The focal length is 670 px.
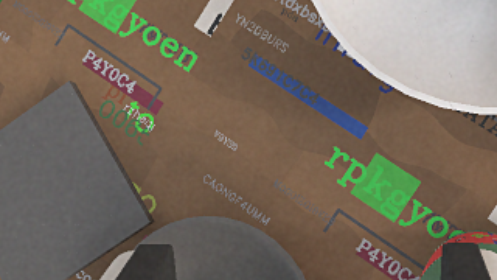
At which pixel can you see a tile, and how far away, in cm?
(47, 195), 40.2 cm

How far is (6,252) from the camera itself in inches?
16.02

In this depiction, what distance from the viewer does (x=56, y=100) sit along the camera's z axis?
40.5 centimetres

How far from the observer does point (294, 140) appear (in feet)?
1.197

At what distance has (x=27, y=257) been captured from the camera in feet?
1.321
